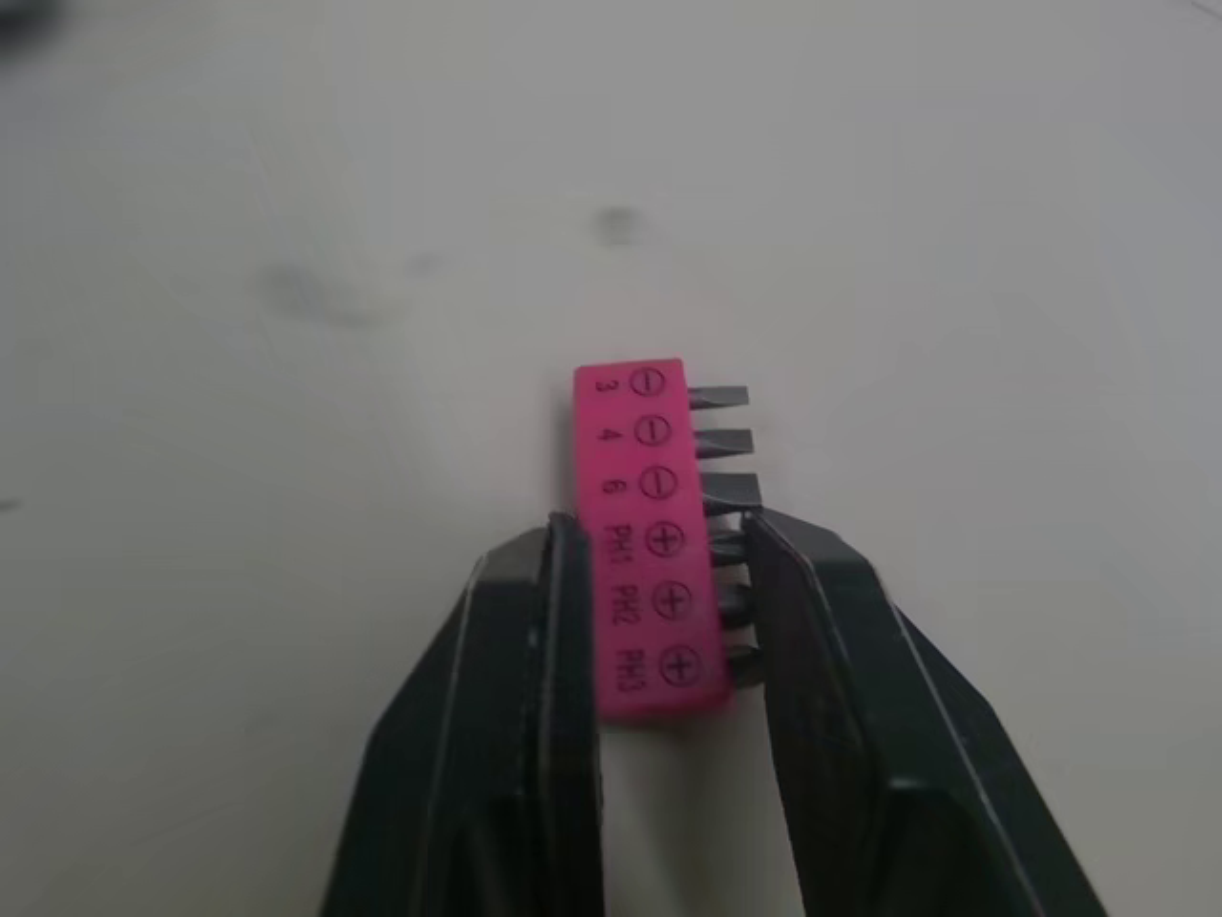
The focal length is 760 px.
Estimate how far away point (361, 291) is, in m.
0.13
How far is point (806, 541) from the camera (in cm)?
8.1
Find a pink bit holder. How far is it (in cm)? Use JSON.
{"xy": [642, 447], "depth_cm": 10.2}
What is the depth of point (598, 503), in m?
0.10
